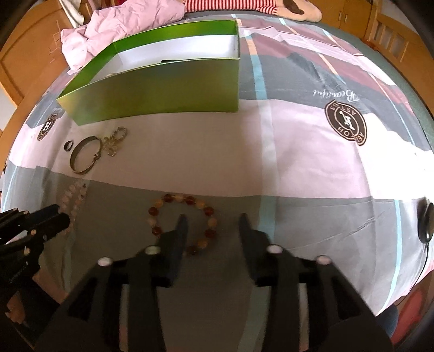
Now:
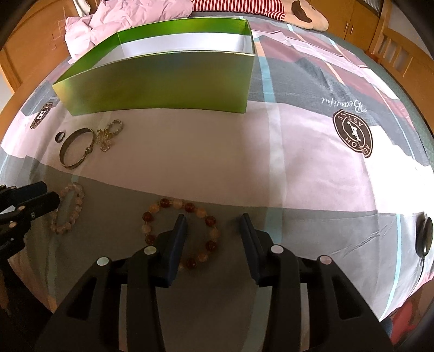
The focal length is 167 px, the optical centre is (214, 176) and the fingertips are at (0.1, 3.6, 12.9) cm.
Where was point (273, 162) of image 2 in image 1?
[266, 156]
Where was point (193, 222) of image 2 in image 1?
[193, 214]
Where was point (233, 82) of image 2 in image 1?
[224, 85]
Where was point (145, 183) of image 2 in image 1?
[150, 181]
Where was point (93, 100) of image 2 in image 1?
[98, 110]
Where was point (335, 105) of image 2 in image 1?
[327, 96]
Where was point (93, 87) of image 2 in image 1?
[96, 98]
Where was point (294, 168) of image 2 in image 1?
[286, 160]
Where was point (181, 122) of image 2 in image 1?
[180, 125]
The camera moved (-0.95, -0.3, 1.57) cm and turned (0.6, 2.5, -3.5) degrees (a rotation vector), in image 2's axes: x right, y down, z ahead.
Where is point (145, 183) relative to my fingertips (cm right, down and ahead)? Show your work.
Same point in image 1: (150, 181)
Lens distortion: small
Corrected for the turn = (150, 181) rotated by (-0.6, -2.5, 3.5) degrees = (141, 179)
Parallax in x = 141 - 145 = -4 px, too small to triangulate
Depth by eye: about 13.8 cm
Right of the camera: about -6.0 cm
Down from the camera: about 0.6 cm
From the fingertips = (right, down, depth) - fingertips = (-6.0, 0.6, 13.8) - (0.1, 3.6, 12.9) = (-6.1, -3.0, 0.9) cm
If I closed now, would that point be between the fingertips? no
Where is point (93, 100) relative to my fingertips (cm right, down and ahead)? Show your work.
Same point in image 1: (98, 110)
Lens distortion: too large to triangulate
Depth by eye: about 16.2 cm
Right of the camera: about -16.0 cm
Down from the camera: about -10.1 cm
From the fingertips = (right, down, depth) - fingertips = (-16.0, -10.1, 16.2) - (0.1, 3.6, 12.9) = (-16.1, -13.7, 3.3) cm
If I closed now, would that point be between the fingertips? no
